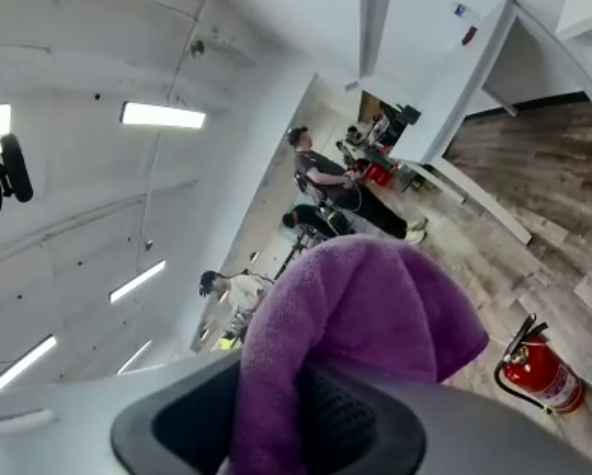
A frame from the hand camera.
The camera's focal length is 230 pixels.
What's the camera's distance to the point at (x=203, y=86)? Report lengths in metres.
2.58 m
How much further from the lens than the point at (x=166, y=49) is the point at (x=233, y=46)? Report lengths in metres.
0.61 m
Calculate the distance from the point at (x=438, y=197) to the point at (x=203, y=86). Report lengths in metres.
3.12 m
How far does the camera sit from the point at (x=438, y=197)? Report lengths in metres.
2.14 m
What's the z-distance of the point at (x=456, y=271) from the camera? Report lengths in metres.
1.33 m
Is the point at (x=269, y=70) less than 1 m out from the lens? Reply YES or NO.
NO
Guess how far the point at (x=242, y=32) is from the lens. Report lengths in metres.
2.32 m
